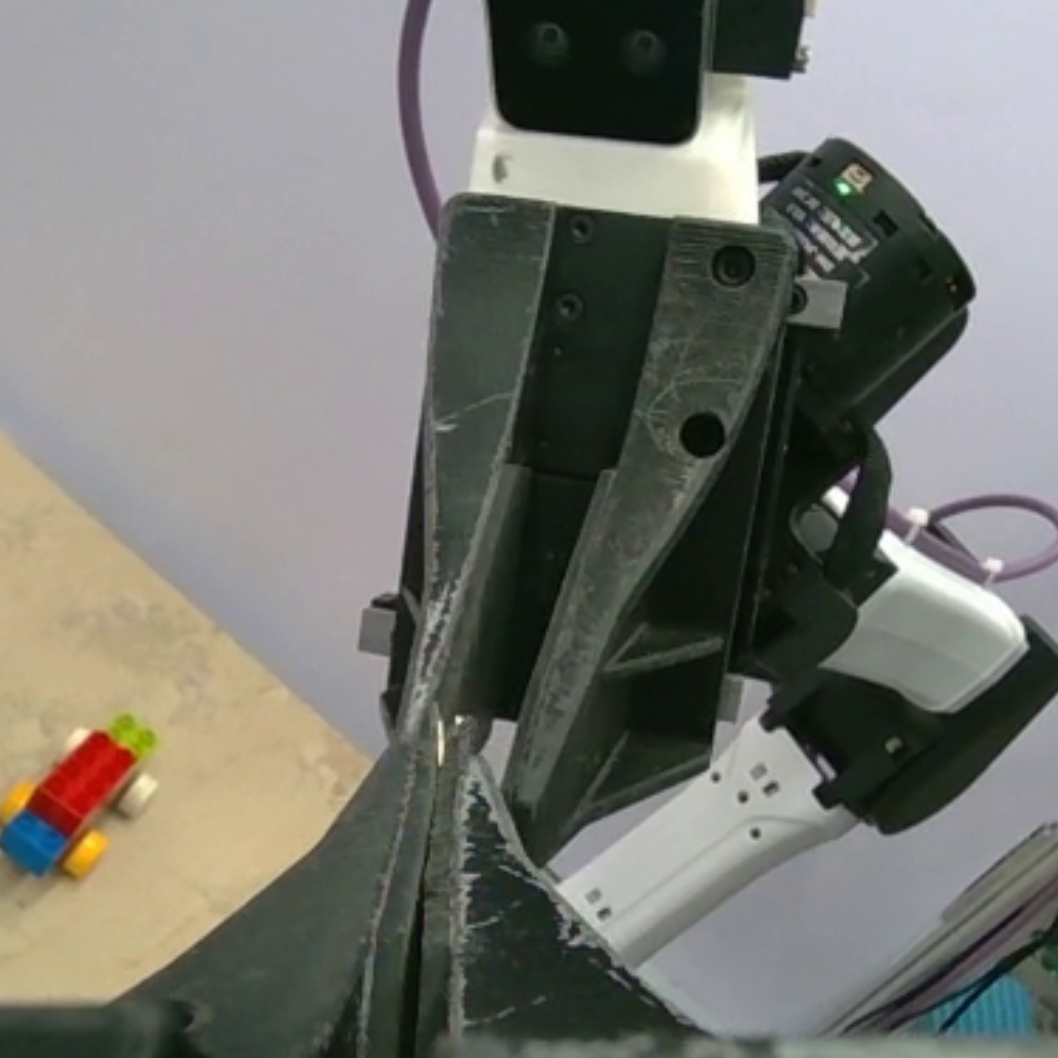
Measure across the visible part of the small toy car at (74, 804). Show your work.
Real size ≈ 11.4 cm
Opposite edges: (15, 864), (149, 730)
Apparent size = √((149 − 15)² + (864 − 730)²) = 190 px
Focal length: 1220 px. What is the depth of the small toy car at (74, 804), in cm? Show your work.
Distance = focal length × real size ÷ apparent size = 1220 × 11.4 ÷ 190 = 73.2 cm
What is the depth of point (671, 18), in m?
0.221
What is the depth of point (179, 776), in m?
0.820
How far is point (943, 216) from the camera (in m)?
0.745
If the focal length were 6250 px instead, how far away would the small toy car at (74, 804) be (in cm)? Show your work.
Distance = focal length × real size ÷ apparent size = 6250 × 11.4 ÷ 190 = 375.0 cm
